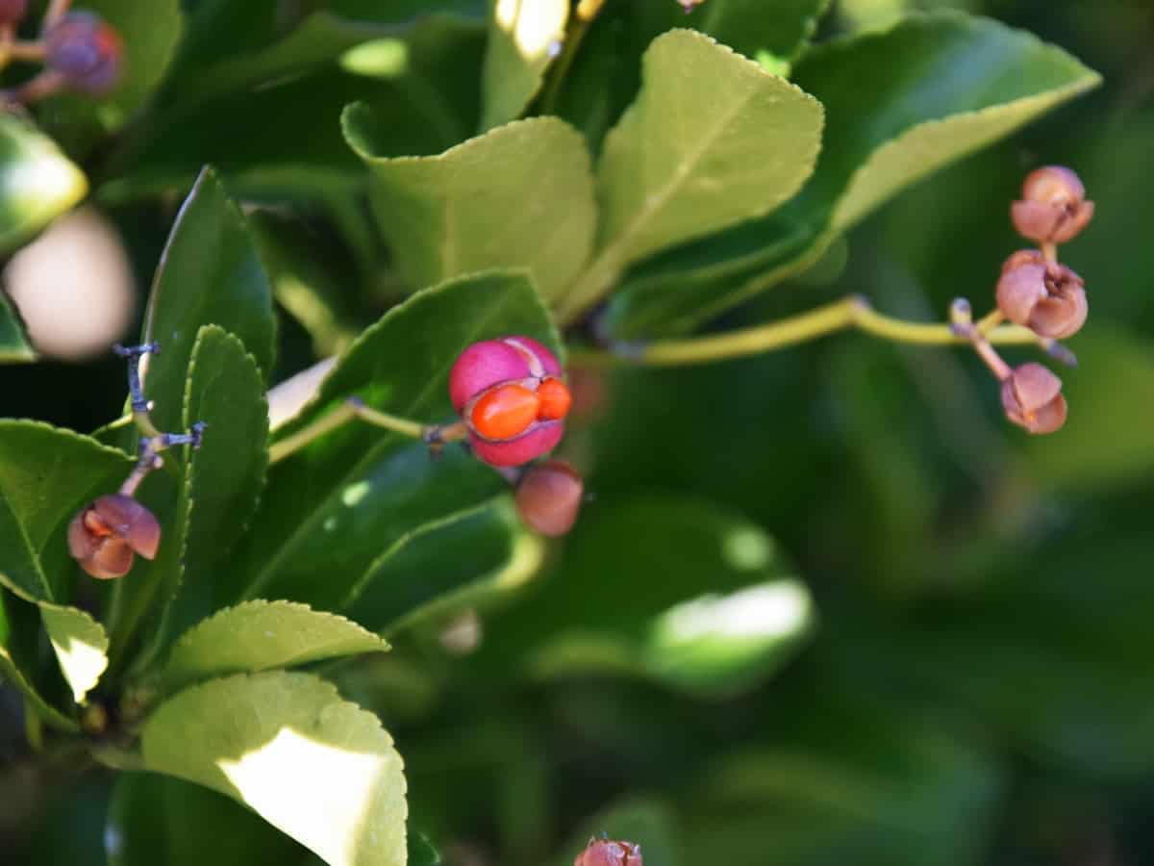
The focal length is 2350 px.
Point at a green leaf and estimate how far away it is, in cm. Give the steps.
Location: (864, 154)
Edges: (617, 334), (1033, 36)
Size in pixels = √((1033 − 617)² + (334 − 36)²) = 512 px
Real size ≈ 4.1 cm
Distance = focal length × real size / size in pixels = 2350 × 4.1 / 512 = 18.8 cm
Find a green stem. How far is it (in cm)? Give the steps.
Location: (801, 334)
Edges: (569, 354), (1046, 341)
Size in pixels = √((1046 − 569)² + (354 − 341)²) = 477 px
Real size ≈ 3.8 cm
Distance = focal length × real size / size in pixels = 2350 × 3.8 / 477 = 18.7 cm
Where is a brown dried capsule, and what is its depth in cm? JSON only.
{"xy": [112, 536], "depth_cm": 16.1}
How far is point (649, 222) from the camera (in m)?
0.183
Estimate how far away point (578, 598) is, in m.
0.245
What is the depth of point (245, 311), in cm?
17.3
